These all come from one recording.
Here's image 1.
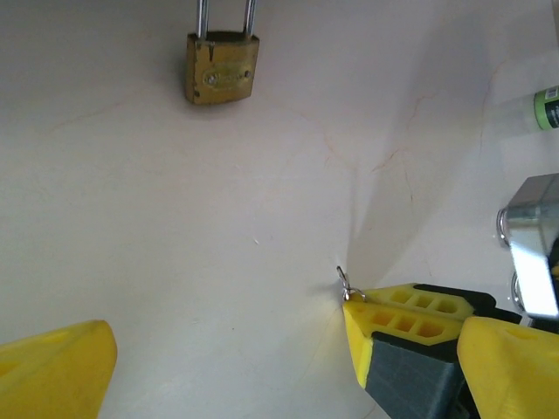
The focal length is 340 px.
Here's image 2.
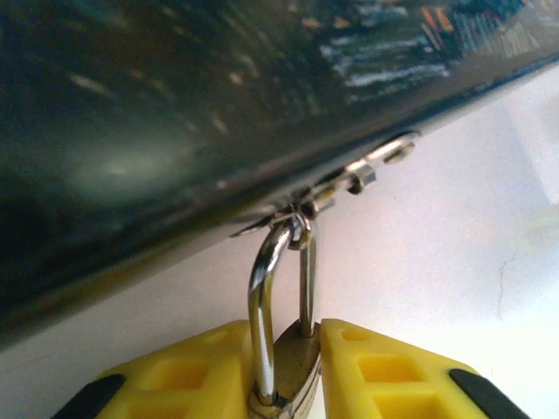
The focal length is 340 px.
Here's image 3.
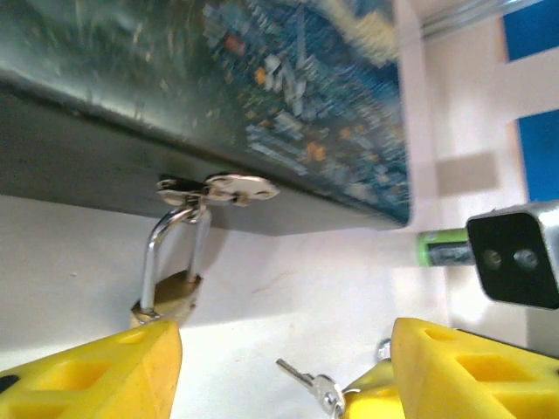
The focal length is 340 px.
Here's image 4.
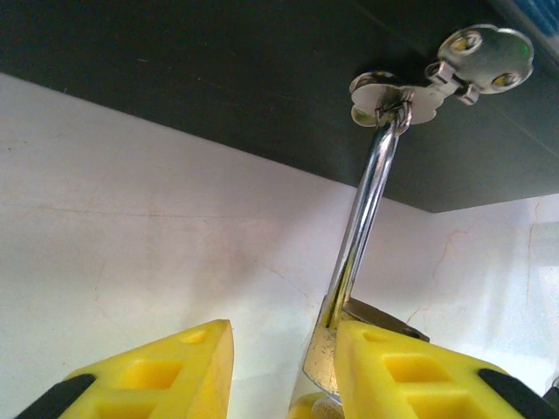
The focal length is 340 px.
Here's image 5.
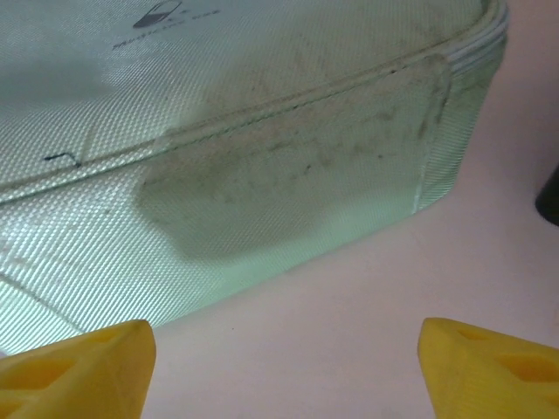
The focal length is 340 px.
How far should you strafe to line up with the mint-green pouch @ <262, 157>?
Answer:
Left: 0.8cm.
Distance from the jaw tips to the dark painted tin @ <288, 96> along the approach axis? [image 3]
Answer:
3.8cm.
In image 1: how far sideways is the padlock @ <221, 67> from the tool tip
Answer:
Left: 2.6cm.
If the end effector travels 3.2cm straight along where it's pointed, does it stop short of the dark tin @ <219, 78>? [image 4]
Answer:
No.
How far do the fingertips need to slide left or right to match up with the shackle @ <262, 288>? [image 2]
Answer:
Left: 0.5cm.
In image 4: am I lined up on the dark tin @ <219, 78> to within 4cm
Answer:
No.
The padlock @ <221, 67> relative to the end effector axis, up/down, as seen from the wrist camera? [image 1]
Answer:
Up: 6.2cm.
